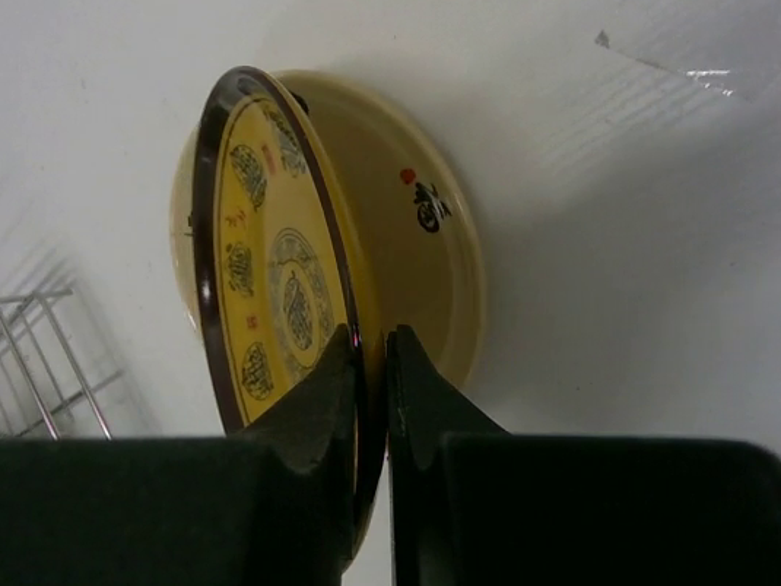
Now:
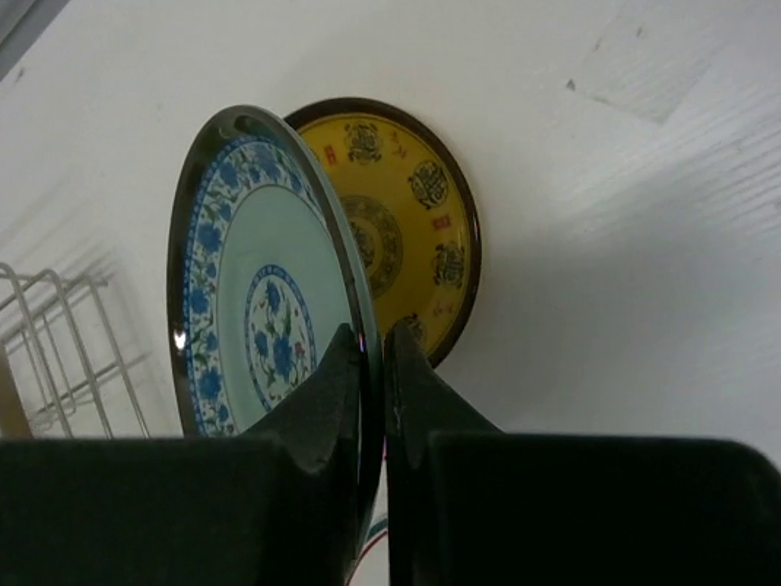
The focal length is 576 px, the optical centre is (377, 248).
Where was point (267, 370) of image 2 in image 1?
hidden
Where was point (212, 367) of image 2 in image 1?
hidden
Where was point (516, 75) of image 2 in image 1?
[517, 27]
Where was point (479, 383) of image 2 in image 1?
hidden
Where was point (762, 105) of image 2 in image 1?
out of view
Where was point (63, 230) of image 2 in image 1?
[11, 237]
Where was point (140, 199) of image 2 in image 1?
[79, 204]
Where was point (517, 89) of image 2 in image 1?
[520, 50]
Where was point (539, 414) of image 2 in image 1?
hidden
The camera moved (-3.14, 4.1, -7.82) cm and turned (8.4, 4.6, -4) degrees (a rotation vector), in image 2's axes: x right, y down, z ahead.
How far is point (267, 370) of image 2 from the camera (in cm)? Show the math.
In image 1: hidden, so can't triangulate
Estimated depth ≈ 19.5 cm
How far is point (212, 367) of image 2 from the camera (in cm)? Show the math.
In image 1: hidden, so can't triangulate
Estimated depth ≈ 22.2 cm
